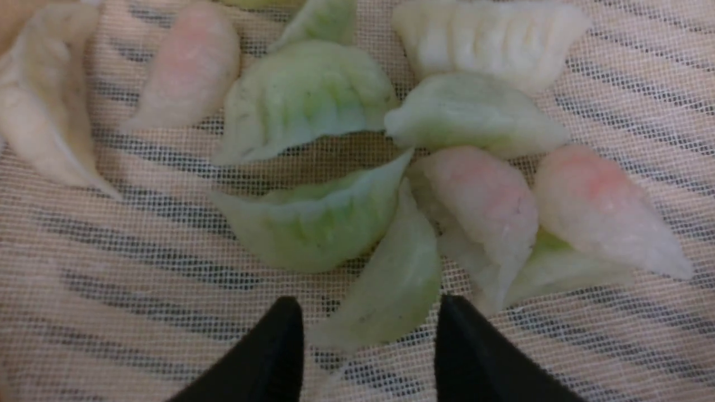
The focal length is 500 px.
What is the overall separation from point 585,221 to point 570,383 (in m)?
0.047

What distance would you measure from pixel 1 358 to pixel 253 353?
0.092 m

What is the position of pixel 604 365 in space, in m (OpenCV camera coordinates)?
(0.070, 0.046, 0.146)

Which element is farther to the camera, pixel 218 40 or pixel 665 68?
pixel 665 68

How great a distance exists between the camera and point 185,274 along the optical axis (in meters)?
0.146

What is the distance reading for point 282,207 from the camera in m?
0.134

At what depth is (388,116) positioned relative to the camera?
0.142 metres

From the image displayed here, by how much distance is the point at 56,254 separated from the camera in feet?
0.474

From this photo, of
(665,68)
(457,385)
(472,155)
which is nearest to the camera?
(457,385)

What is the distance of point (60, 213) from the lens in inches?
5.83

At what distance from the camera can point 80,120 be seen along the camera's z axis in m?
0.149

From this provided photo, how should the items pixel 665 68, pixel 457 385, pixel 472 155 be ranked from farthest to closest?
pixel 665 68 > pixel 472 155 > pixel 457 385

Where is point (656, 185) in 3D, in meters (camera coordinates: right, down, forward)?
(0.094, -0.007, 0.161)

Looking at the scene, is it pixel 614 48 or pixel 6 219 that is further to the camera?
pixel 614 48

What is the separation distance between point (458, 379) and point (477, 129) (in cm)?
7.2

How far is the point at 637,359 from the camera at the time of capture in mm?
147

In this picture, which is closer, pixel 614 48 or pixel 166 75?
pixel 166 75

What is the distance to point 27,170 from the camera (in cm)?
14.9

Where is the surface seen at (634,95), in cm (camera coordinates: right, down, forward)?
(9.2, -3.8, 17.0)

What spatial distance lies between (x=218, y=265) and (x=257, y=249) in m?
0.015

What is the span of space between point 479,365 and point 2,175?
0.145 meters

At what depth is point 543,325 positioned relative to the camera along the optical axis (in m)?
0.148

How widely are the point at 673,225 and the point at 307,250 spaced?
0.114 metres
